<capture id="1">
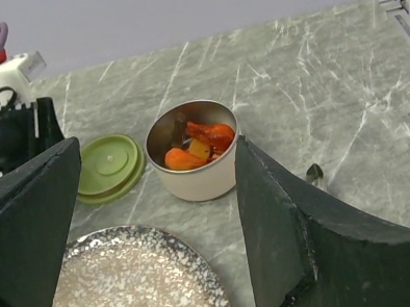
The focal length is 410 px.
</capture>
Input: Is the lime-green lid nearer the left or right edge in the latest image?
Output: left
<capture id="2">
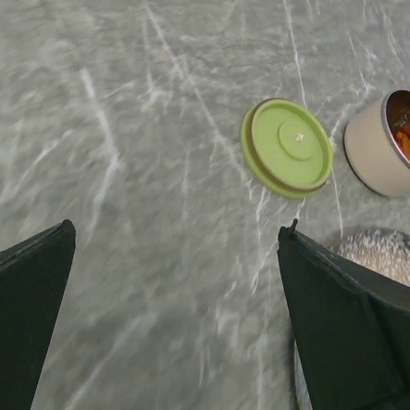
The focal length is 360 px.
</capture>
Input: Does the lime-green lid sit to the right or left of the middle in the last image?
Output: right
